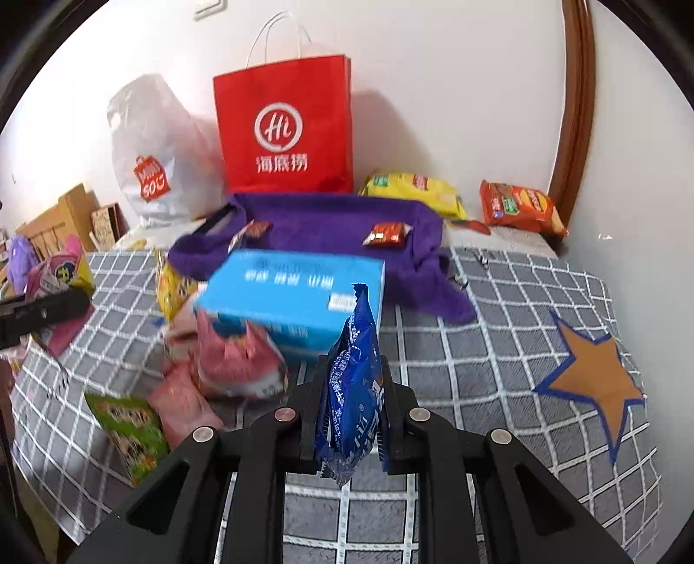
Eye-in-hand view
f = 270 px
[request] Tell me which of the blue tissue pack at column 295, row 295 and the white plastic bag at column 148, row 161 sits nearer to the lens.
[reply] The blue tissue pack.
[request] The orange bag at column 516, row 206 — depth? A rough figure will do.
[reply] 42 cm.
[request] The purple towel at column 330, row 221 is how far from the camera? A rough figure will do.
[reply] 41 cm.
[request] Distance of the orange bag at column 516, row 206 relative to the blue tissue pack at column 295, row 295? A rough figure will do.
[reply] 45 cm.
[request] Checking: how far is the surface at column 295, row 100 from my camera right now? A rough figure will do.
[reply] 33 cm.
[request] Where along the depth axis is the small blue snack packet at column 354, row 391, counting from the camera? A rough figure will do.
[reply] 8 cm.
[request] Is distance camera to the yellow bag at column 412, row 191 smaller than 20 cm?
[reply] No.
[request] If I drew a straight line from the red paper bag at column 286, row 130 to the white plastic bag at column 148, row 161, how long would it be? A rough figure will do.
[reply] 28 cm.
